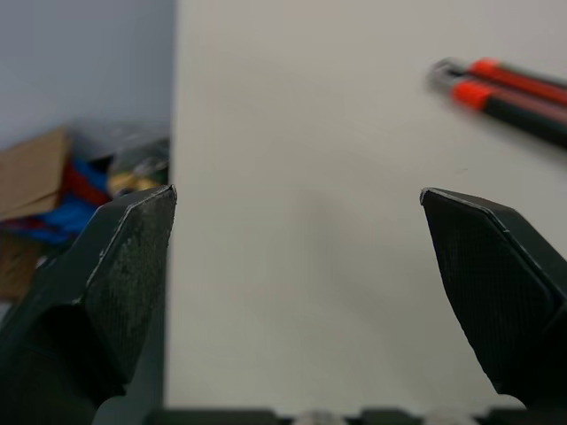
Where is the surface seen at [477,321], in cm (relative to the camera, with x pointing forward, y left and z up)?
(7.4, -4.2, -2.3)

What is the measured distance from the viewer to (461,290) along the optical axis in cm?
8.0

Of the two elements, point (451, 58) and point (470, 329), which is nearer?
point (470, 329)

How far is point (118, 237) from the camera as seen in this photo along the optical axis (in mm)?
64

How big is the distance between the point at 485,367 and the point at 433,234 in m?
0.036

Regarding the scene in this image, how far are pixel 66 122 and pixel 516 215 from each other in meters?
1.020

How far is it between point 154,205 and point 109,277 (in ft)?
0.086

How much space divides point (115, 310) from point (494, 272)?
0.238ft

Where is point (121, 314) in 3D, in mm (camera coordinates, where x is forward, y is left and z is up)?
(65, 30, -19)

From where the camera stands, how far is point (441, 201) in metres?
0.091

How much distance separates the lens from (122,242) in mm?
65

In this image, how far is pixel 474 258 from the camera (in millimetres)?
75

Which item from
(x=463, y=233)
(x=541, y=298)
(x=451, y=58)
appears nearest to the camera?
(x=541, y=298)

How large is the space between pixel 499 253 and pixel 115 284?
73 millimetres

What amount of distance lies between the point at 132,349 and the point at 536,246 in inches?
3.14

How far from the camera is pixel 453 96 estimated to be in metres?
0.220

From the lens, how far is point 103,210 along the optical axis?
7.1 cm

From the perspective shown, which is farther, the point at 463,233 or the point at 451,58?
the point at 451,58

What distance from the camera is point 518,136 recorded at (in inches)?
7.64

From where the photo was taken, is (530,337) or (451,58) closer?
(530,337)

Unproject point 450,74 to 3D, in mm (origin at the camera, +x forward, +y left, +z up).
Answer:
(229, -111, 91)

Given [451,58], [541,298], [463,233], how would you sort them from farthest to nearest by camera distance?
[451,58] → [463,233] → [541,298]

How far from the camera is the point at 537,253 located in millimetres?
62
